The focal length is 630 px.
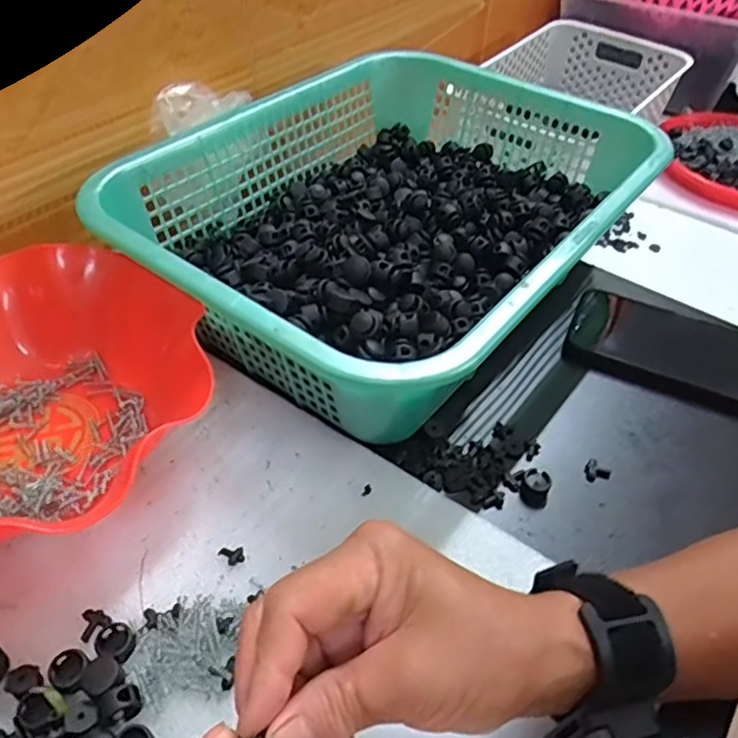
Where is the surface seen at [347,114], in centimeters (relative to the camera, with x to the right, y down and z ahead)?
(-2.0, -24.0, 58.9)

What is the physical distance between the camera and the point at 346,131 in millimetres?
594

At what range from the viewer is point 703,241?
78.2 centimetres

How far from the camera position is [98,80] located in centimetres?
43.7

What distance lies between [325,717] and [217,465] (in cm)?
19.2

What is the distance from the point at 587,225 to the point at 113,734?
37.3cm

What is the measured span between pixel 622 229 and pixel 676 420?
0.405m

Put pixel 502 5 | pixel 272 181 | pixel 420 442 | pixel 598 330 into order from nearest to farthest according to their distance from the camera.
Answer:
pixel 420 442 → pixel 598 330 → pixel 272 181 → pixel 502 5

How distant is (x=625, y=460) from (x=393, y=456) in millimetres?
147

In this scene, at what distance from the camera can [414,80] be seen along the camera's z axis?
23.29 inches

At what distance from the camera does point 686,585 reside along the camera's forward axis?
257mm

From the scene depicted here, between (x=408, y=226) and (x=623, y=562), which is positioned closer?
(x=623, y=562)

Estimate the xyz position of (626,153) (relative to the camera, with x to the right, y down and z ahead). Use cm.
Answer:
(20.8, -17.4, 50.7)

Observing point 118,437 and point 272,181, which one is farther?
point 272,181

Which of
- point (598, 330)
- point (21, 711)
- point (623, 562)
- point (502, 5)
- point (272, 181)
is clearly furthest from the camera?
point (502, 5)

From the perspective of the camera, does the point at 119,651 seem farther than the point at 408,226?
No

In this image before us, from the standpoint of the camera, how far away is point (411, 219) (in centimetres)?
48.9

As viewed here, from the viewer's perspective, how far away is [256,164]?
523mm

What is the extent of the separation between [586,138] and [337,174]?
0.220 meters

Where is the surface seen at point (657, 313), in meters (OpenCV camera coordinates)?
(0.223, -0.043, 0.485)

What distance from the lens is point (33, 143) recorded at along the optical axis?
16.69 inches

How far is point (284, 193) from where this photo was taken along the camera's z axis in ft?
1.798

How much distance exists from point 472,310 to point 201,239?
225mm
